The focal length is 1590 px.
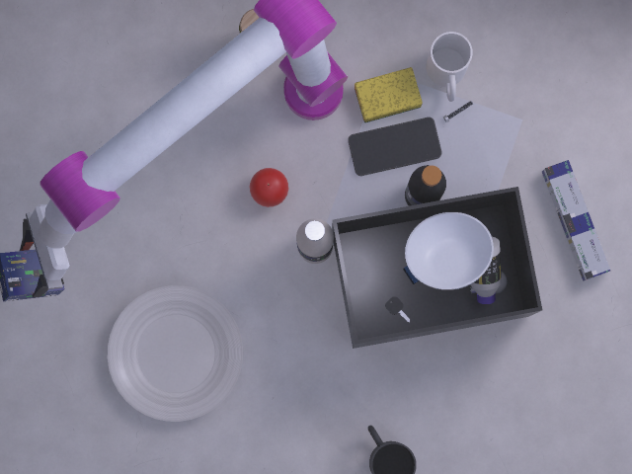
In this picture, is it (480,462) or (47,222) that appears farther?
(480,462)

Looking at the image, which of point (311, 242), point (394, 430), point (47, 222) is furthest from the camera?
point (394, 430)

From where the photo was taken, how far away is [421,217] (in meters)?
2.655

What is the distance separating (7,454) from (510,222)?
921mm

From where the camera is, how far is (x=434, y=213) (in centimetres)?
263.0

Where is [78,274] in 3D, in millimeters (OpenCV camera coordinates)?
(-400, 62, 2671)

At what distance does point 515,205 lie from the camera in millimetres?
2537

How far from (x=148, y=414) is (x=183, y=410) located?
5.7 cm

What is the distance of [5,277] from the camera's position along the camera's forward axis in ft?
7.731

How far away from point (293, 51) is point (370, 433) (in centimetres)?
74.9

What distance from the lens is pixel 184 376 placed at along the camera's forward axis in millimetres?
2648

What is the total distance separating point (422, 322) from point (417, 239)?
7.25 inches

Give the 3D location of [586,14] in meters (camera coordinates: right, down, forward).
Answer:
(0.463, -0.382, 2.719)

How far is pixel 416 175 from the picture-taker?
2528mm

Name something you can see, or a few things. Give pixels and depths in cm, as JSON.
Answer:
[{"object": "phone", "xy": [394, 146], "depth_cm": 268.6}, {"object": "sponge", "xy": [388, 95], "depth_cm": 267.0}]

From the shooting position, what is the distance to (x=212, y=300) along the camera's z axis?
264.5 centimetres

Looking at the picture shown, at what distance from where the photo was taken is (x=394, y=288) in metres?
2.665

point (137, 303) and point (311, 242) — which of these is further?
point (137, 303)
